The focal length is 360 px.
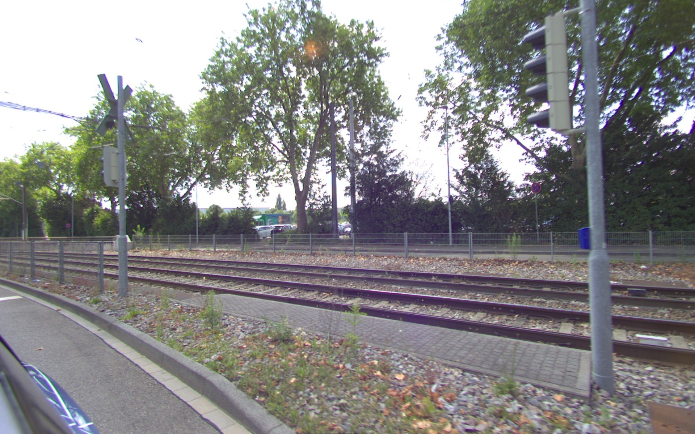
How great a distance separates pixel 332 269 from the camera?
14.1 meters

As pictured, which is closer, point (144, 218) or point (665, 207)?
point (665, 207)

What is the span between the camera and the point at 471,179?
23138 millimetres

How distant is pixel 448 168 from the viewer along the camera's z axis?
75.3ft

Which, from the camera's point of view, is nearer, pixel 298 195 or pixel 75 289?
pixel 75 289

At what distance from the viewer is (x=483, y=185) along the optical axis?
74.8ft

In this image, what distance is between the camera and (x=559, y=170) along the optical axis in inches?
794

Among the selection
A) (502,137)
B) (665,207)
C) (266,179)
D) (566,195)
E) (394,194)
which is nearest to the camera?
(665,207)

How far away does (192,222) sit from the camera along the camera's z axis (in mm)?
41363

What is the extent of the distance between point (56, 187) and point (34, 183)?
5.03 m

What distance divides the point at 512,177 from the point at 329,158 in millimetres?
17768

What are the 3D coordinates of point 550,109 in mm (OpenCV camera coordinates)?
(1972, -979, 3419)

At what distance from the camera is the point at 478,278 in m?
11.0

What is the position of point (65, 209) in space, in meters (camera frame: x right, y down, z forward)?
(-47.35, -1.04, 61.90)

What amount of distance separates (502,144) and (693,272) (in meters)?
14.9

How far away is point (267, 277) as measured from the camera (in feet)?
40.8

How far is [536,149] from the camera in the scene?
20.7 metres

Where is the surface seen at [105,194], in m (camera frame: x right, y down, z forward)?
(-26.63, -2.35, 40.58)

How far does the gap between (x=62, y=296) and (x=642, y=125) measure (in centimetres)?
2500

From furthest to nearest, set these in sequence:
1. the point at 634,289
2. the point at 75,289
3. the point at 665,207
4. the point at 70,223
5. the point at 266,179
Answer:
the point at 70,223 → the point at 266,179 → the point at 665,207 → the point at 75,289 → the point at 634,289

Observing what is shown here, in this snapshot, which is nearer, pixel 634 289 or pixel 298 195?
pixel 634 289

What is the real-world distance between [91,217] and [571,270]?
62.4 meters

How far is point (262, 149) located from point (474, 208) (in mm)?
22478
